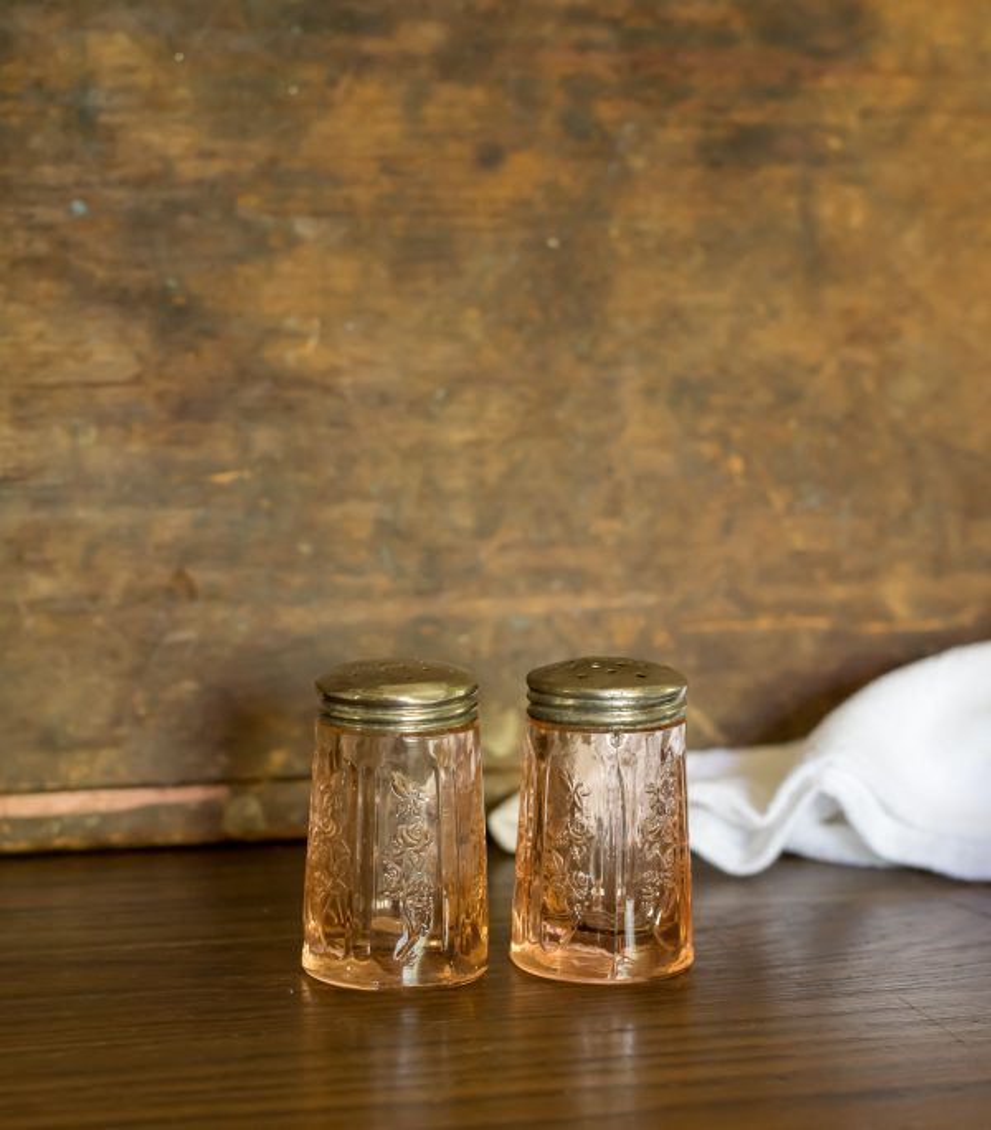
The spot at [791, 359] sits 0.748 m from the camera.
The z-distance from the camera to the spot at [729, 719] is 0.756 m.
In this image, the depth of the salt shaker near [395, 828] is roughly 0.602 m.
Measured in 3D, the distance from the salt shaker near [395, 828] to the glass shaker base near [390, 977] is 0.037 m.
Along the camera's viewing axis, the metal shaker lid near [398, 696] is 0.595 m out.
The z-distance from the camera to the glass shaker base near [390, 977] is 0.600 m.
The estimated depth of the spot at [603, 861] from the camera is 0.612 m.
